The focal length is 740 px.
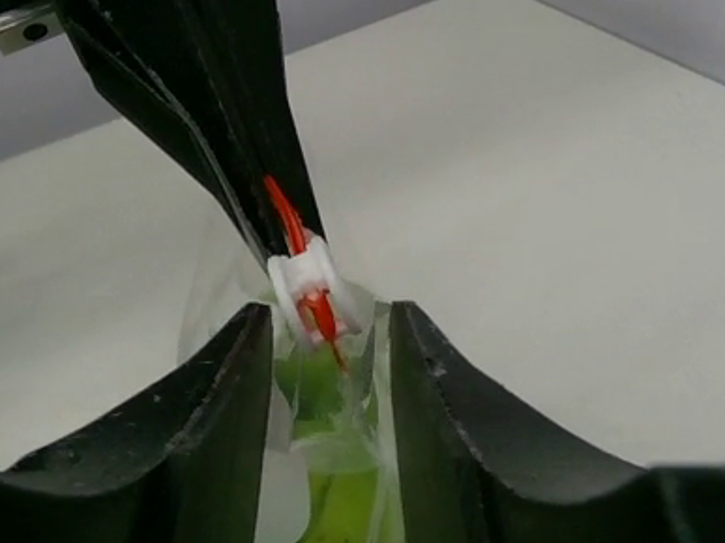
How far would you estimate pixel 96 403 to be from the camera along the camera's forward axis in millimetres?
481

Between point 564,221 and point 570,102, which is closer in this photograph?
point 564,221

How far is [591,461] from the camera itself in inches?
3.03

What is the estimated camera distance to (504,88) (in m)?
0.716

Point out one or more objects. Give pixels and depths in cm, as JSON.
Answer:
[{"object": "white slider", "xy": [306, 276], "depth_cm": 15.4}]

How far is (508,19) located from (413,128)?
24.2cm

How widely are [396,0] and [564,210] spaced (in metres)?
0.479

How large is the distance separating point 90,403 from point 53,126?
0.420 metres

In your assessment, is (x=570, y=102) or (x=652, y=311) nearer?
(x=652, y=311)

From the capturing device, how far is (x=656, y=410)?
1.450 ft

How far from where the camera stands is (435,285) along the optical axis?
0.530 metres

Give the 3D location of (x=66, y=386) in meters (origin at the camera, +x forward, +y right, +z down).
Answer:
(0.493, -0.199, 0.077)

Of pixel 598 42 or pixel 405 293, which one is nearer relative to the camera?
pixel 405 293

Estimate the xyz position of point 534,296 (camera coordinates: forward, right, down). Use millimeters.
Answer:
(515, 120, 17)

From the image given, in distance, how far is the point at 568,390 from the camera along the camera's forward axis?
457 millimetres

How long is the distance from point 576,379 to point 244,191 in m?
0.358

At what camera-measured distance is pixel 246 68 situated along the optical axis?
0.144 m

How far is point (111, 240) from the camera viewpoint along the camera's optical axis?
23.57 inches
